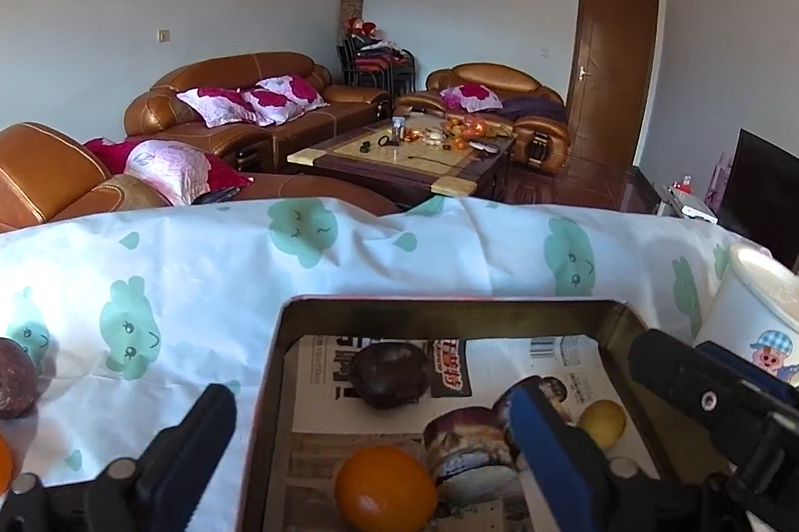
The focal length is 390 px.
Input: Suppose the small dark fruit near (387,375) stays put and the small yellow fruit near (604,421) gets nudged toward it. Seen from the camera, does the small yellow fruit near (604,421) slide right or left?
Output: left
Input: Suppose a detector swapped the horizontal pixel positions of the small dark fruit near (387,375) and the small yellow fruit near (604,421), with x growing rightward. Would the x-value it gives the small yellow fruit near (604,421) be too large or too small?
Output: too small
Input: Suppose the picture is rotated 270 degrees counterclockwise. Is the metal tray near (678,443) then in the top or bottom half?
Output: bottom
